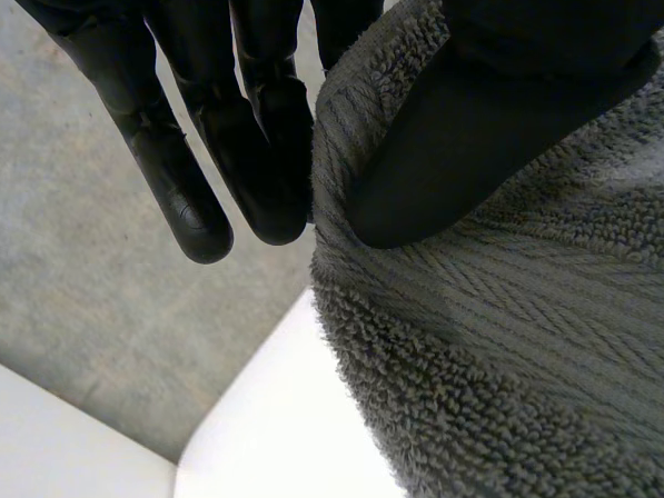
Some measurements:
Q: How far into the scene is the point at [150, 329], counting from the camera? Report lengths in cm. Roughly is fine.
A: 55 cm
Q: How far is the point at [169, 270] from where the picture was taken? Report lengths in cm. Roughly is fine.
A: 54 cm
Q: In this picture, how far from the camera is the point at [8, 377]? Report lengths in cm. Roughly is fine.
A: 49 cm
